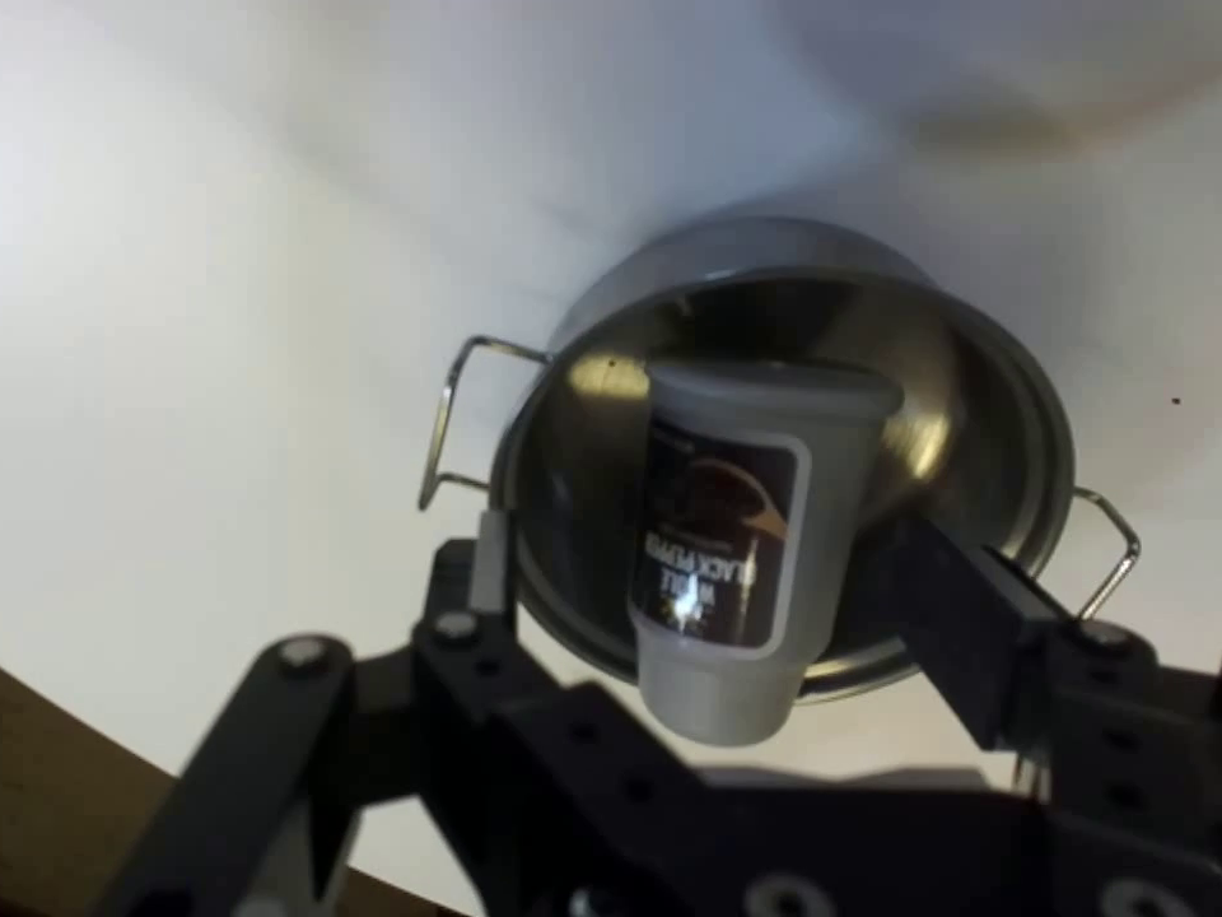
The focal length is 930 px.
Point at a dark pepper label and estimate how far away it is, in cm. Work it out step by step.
Pixel: (716, 535)
Opposite edges: (640, 524), (786, 544)
Size in the image = sqrt((786 - 640)**2 + (544 - 524)**2) = 147 px
Real size ~ 2.6 cm
Depth = focal length * real size / size in the image = 930 * 2.6 / 147 = 16.4 cm
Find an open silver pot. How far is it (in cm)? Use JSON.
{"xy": [1048, 438], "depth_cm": 15.0}
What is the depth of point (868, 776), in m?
0.267
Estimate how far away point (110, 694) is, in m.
0.271
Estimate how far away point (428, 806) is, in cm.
11.8
